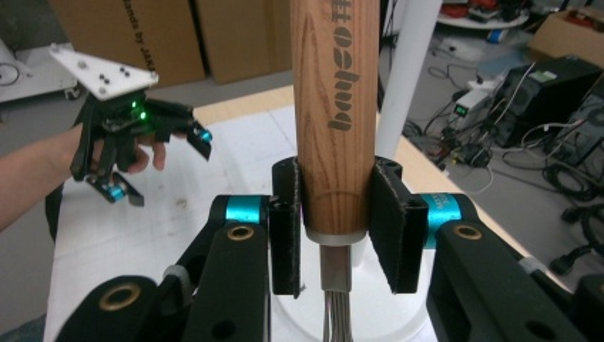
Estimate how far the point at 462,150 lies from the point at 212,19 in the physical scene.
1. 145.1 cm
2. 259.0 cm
1.
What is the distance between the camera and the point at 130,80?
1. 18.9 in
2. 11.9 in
2.
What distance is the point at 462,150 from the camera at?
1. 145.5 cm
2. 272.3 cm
1.
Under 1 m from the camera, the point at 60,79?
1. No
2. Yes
1.
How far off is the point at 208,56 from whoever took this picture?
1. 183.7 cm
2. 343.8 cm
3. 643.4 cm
1.
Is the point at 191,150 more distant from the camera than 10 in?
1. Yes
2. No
1.
